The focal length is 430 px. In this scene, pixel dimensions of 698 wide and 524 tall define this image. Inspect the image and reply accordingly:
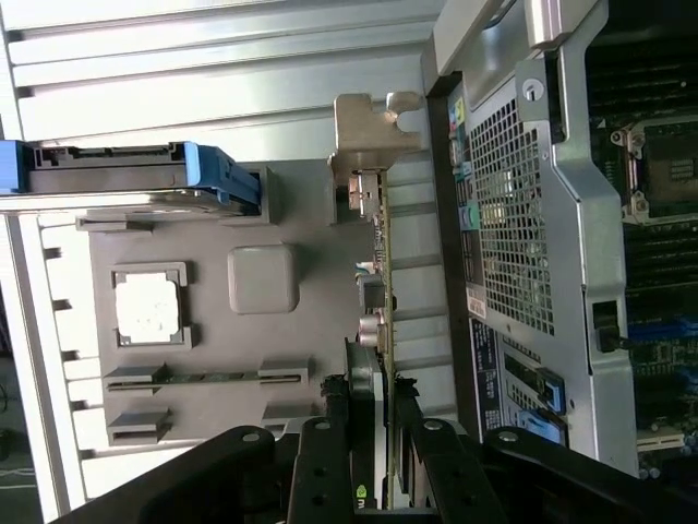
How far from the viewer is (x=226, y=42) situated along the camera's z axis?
12.38 inches

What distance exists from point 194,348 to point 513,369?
0.763 ft

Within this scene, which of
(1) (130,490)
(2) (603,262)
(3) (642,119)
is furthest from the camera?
(3) (642,119)

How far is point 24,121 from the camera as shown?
12.52 inches

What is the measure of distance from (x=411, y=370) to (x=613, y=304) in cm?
19.2

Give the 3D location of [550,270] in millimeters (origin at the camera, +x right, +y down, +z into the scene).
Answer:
(88, 1, 187)

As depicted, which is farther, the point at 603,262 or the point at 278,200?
the point at 278,200

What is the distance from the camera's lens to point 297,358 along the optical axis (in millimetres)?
325

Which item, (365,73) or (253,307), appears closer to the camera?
(253,307)

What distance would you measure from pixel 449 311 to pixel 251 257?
0.18 meters

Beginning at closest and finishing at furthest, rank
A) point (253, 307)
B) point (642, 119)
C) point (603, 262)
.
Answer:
point (603, 262)
point (253, 307)
point (642, 119)

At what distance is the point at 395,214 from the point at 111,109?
0.23 metres

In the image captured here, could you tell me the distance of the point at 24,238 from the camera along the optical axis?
12.68 inches

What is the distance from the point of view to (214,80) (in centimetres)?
31.7

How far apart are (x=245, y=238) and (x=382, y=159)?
0.20 metres

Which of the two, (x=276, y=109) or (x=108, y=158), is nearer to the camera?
(x=108, y=158)

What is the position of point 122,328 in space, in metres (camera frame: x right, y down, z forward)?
(-0.161, 0.044, 0.306)

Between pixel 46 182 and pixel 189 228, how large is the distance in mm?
148

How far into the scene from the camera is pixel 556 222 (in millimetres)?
175

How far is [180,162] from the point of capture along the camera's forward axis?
0.17 meters

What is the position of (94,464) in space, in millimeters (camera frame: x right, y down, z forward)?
(-201, 157, 337)

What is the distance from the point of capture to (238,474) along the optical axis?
0.09 meters

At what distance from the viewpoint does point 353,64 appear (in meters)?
0.32
